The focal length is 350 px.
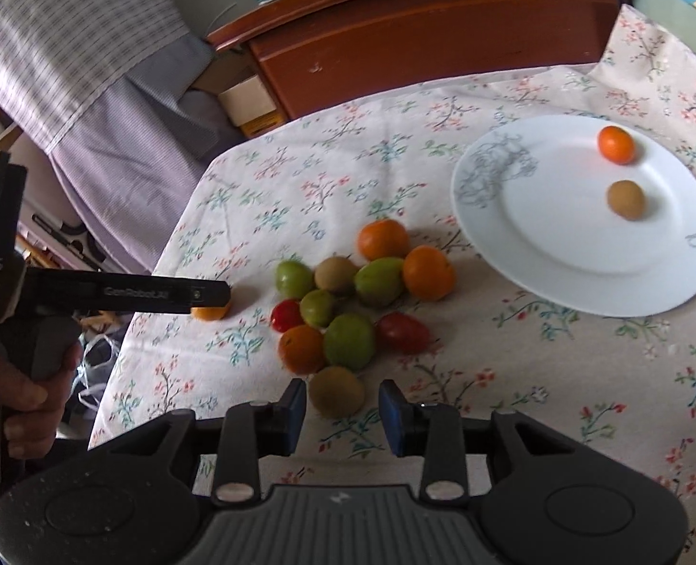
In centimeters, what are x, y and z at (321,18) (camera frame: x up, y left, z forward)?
(28.4, 2.6, 30.5)

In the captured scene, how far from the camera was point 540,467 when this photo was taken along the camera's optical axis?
0.187 feet

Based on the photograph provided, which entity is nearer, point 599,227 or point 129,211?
point 599,227

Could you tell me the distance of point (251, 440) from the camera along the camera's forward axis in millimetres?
73

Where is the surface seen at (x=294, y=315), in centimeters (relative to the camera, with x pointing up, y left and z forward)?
(-2.1, 3.4, 22.9)

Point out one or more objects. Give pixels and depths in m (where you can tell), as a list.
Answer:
- white plate (535, 231): 0.207 m
- lone orange (210, 312)
- kiwi (625, 200): 0.173 m

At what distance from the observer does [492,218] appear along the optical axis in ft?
0.72

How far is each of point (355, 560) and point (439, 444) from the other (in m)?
0.04

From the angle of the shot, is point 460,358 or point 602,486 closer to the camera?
point 602,486

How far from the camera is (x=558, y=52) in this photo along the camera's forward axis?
0.29m

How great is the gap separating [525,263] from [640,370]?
92 mm

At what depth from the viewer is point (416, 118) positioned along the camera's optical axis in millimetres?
337

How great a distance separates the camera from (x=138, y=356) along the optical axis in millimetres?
281

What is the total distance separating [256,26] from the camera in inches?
11.99

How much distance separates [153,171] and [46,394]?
1.686 feet

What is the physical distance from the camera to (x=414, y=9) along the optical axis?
11.25 inches

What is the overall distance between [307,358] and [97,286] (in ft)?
0.40

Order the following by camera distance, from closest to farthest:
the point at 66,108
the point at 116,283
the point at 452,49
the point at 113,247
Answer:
the point at 116,283
the point at 452,49
the point at 66,108
the point at 113,247
